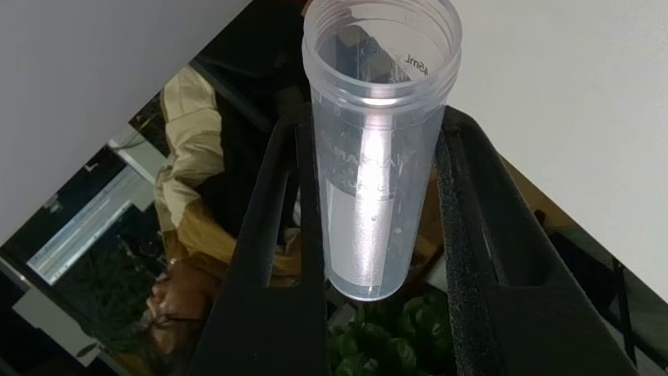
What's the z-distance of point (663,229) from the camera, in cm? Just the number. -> 34.3
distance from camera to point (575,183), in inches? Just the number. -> 14.6
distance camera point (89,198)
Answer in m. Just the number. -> 3.068
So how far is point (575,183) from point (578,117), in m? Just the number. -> 0.075
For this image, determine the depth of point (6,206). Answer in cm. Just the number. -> 59.3
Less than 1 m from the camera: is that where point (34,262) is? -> Nope
